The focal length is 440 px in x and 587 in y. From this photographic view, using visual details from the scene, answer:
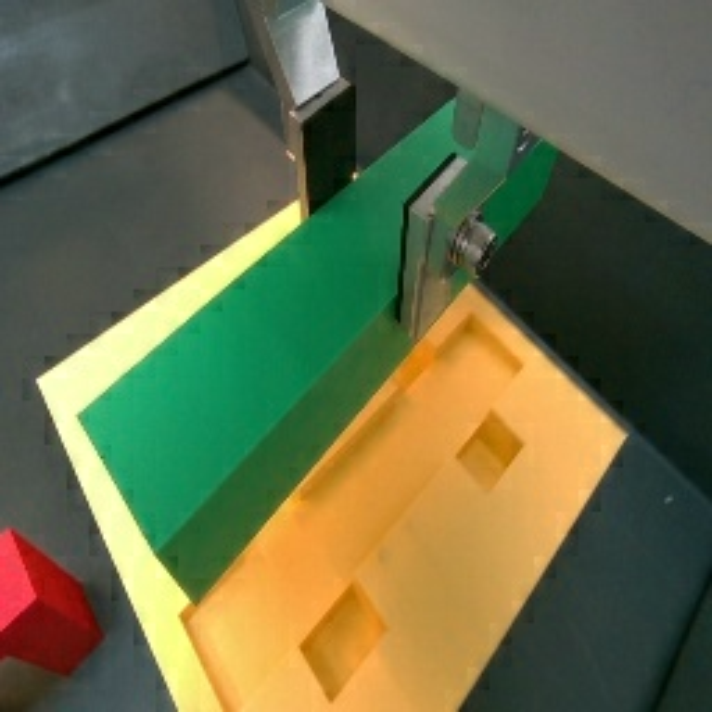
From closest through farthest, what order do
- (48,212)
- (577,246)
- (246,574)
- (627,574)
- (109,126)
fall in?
1. (246,574)
2. (627,574)
3. (577,246)
4. (48,212)
5. (109,126)

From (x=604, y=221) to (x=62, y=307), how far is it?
38.2 centimetres

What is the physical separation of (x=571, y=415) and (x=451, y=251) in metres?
0.166

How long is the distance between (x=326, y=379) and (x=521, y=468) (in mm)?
148

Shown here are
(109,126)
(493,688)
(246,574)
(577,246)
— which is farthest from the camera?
(109,126)

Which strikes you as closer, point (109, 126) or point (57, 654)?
point (57, 654)

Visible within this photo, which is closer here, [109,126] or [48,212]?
[48,212]

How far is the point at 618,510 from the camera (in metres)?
0.273

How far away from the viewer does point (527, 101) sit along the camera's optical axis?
6.3 centimetres

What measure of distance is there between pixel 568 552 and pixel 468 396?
0.095 meters

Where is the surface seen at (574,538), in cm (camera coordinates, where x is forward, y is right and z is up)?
(26.4, 13.9, -8.4)

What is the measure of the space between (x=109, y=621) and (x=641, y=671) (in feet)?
0.943

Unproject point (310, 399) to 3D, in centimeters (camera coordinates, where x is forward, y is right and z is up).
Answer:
(11.4, -1.0, -0.9)

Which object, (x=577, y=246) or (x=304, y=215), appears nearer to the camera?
(x=304, y=215)

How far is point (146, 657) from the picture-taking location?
0.225 metres

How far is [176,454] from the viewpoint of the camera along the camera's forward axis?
10.2 centimetres

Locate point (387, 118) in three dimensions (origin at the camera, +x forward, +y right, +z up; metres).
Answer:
(0.374, 0.034, 0.154)

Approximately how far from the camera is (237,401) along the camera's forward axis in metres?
0.109

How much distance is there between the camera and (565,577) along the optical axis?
0.253 m

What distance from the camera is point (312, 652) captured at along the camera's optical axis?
0.667 ft

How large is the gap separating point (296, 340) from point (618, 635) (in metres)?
0.238

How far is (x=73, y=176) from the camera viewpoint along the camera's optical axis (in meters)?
0.394

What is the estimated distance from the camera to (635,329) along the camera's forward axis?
10.87 inches
